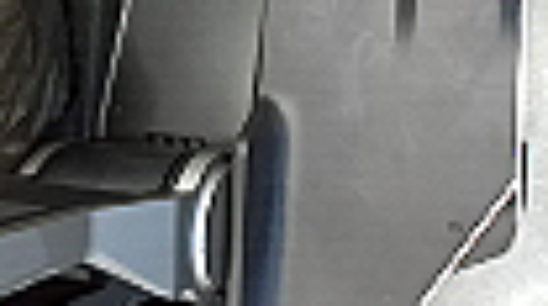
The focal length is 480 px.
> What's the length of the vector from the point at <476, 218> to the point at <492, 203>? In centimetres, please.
about 1.8 centimetres
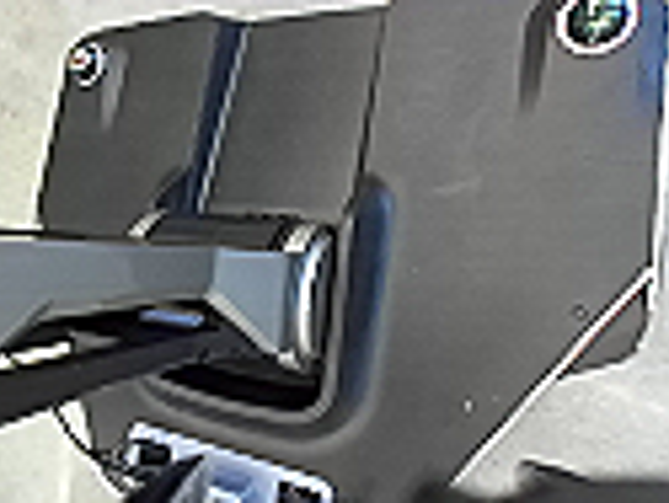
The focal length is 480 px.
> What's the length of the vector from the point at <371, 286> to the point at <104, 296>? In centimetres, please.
about 24.3 centimetres
